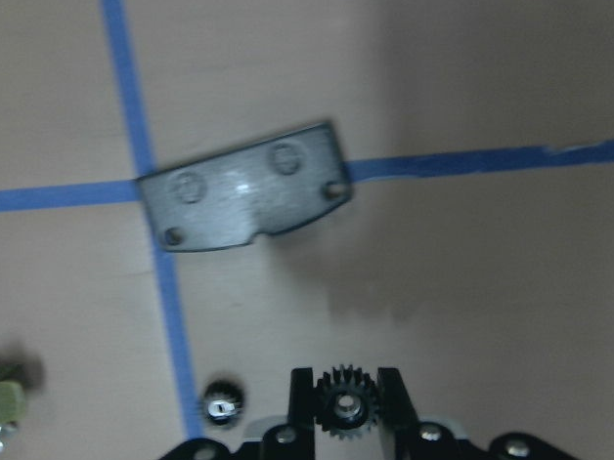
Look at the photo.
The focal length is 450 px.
Input: As seen in the photo, which lies farther from the camera: the surface at (342, 421) or the surface at (531, 66)?
Output: surface at (531, 66)
Input: What's the depth of the surface at (278, 233) in this frame, in inches?
Output: 7.9
Input: Need depth of the surface at (425, 42) from the camera. I need it in inches.
Output: 7.3
Input: Find the distance between the surface at (425, 42) and the surface at (306, 113). I need it in inches.
Output: 2.2
Input: In the actual world, the surface at (531, 66) is how far from the surface at (278, 233), in inches?
Output: 5.0
